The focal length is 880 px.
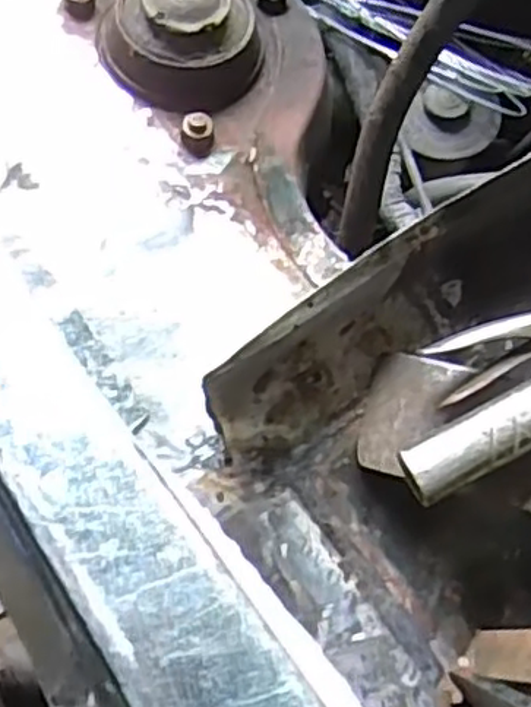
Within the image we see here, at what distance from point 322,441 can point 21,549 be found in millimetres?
125

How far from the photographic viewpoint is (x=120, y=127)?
40.1 centimetres

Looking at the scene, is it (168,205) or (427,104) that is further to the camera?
(427,104)

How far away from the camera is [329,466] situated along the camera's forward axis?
369mm

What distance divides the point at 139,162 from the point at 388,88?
0.386ft

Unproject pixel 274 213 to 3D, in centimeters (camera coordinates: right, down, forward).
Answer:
(0.4, -6.4, 39.8)

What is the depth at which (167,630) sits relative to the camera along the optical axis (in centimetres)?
27.5

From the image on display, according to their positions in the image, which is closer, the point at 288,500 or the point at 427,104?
the point at 288,500

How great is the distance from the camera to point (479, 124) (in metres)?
0.470

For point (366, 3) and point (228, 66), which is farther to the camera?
point (366, 3)

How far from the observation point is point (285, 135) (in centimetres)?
40.8

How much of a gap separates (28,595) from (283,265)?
17.0 cm

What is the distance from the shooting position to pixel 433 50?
0.359m

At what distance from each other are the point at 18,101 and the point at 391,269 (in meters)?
0.195

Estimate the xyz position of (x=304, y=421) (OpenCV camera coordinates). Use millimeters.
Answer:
(16, 27, 368)

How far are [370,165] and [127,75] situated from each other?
0.399 feet

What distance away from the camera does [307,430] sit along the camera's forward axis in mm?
368

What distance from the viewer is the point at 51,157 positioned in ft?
1.321

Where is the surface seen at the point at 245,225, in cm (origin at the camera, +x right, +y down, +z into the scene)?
(-0.9, -5.8, 39.2)

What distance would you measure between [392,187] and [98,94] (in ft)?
0.511

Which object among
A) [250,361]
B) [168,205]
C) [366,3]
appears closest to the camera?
[250,361]

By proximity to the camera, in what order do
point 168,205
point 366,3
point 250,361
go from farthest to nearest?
point 366,3, point 168,205, point 250,361

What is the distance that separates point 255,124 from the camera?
1.336 feet
